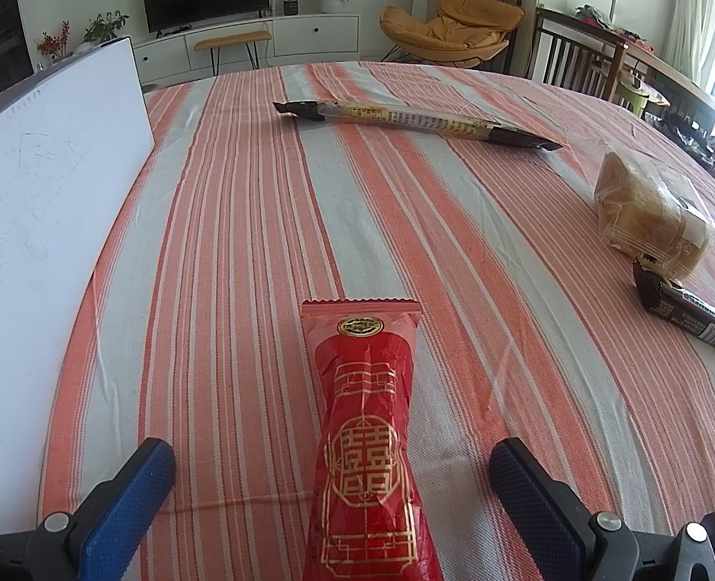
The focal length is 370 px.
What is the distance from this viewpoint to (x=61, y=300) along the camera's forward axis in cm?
12.4

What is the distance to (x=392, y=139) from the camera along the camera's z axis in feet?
0.844

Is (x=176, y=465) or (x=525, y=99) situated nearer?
(x=176, y=465)

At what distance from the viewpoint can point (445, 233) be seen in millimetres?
183

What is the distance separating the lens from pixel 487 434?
113 mm

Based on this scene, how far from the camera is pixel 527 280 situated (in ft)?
0.542

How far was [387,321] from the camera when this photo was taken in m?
0.118

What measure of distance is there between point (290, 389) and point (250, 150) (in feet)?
0.605

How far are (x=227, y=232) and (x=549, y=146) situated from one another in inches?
9.67

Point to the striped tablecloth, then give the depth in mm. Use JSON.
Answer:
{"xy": [235, 235], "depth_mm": 176}

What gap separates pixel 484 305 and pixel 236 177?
0.527 feet

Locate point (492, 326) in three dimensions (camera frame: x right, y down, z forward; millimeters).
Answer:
(56, 13, 145)

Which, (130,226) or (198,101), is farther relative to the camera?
(198,101)

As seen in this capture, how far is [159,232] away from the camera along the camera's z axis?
6.98 inches

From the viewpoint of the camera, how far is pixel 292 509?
0.307 ft

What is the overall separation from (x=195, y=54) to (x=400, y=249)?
2626 mm

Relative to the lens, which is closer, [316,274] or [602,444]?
[602,444]

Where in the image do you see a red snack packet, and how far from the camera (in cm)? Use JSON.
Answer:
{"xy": [369, 487], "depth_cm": 7.3}

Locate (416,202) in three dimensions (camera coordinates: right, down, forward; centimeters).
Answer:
(3.3, -4.9, 20.1)
